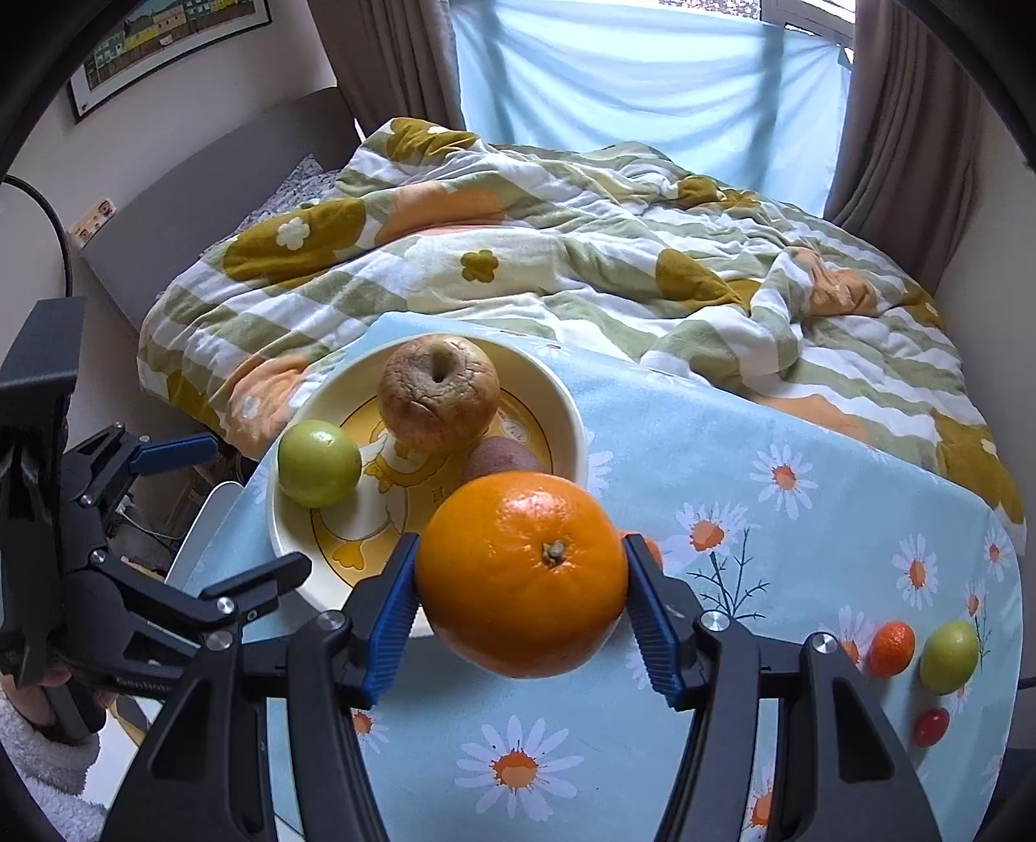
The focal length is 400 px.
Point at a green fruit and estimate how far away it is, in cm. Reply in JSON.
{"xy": [318, 457], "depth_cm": 21.2}
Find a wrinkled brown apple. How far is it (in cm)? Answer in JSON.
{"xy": [440, 387], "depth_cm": 20.9}
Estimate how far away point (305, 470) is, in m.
0.211
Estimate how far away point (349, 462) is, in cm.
22.4
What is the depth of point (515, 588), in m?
0.084
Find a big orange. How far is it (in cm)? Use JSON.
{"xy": [519, 568], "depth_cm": 8.6}
